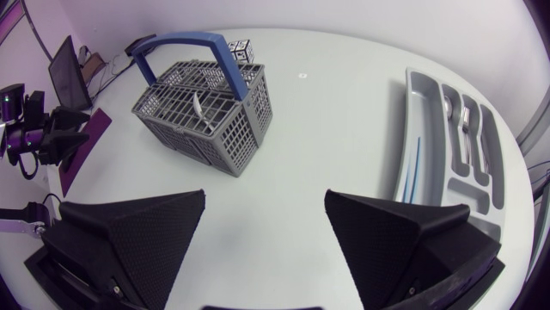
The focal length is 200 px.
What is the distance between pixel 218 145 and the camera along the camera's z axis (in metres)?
0.24

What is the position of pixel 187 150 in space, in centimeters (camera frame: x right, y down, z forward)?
(-13.9, 0.9, 32.3)

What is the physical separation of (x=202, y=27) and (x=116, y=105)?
1.695ft

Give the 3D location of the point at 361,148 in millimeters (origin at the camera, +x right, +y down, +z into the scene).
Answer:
(162, 6, 309)

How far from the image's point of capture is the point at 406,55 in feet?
1.44

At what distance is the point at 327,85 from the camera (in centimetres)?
40.8

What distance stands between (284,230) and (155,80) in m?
0.35

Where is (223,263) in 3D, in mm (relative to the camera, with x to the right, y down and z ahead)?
(-64, 173, 245)

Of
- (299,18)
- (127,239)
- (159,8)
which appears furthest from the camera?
(159,8)

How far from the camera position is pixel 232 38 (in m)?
0.64

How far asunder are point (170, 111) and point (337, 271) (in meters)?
0.33

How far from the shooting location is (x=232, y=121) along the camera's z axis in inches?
9.88

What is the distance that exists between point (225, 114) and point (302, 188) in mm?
157

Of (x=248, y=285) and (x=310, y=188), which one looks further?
(x=310, y=188)

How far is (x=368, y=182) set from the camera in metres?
0.27

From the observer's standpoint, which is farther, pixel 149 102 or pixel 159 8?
pixel 159 8

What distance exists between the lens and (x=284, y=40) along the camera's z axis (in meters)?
0.56

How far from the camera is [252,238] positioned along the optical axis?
0.856 ft

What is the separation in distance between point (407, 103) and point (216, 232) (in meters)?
0.39

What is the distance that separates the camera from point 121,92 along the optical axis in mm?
616

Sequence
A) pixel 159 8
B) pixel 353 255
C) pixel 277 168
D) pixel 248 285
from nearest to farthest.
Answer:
pixel 353 255 → pixel 248 285 → pixel 277 168 → pixel 159 8

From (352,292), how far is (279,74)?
46.5 cm

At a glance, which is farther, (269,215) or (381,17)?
(381,17)
